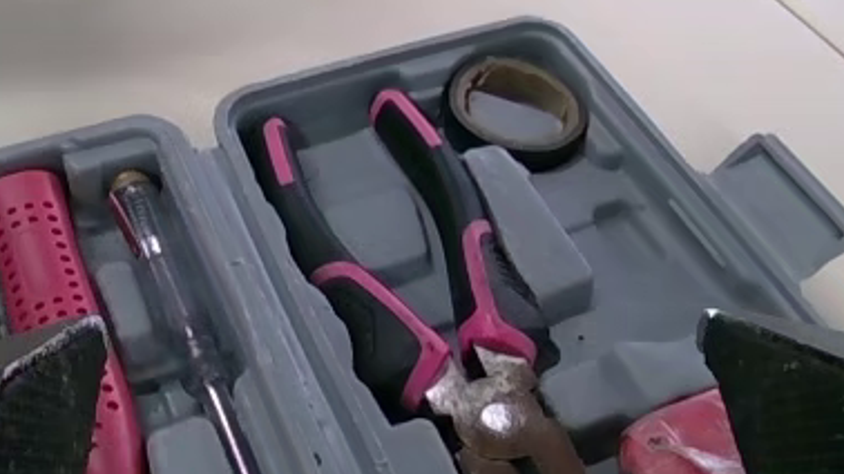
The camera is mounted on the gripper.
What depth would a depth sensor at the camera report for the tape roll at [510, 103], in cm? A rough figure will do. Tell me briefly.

Depth: 27 centimetres.

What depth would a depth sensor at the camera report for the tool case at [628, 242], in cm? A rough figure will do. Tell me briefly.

Depth: 24 centimetres.

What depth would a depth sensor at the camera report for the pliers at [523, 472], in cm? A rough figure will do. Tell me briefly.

Depth: 19 centimetres.

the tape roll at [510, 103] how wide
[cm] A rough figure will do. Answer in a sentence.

That'd be about 4 centimetres.

